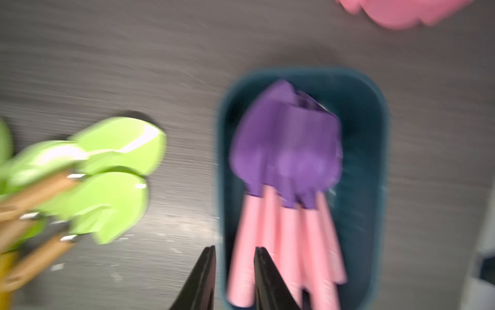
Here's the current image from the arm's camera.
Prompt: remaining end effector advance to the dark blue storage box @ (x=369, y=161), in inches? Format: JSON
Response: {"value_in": 4}

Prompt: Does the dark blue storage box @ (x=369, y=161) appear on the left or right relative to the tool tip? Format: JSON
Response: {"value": "right"}

